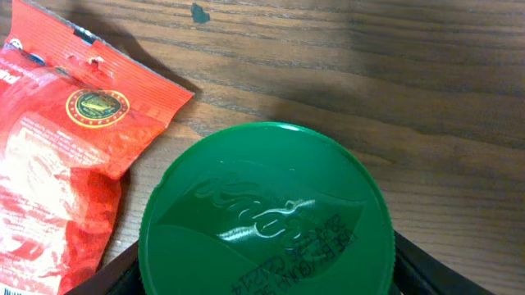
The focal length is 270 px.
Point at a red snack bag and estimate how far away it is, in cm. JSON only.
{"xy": [88, 106], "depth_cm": 13.4}
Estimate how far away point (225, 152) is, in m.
0.08
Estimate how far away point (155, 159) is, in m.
0.16
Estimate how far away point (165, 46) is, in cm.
17.0
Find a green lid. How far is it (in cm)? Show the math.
Position in the image: (267, 224)
Edges: (146, 208), (386, 208)
Size in the image = 386 - 146 = 240 px
Physical size ≈ 6.4 cm
Depth = focal length * physical size / size in the image = 270 * 6.4 / 240 = 7.2 cm
